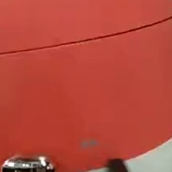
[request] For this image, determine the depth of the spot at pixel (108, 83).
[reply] About 15.3 centimeters
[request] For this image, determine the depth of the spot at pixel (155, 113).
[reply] About 17.0 centimeters
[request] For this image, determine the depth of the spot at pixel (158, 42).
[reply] About 16.3 centimeters
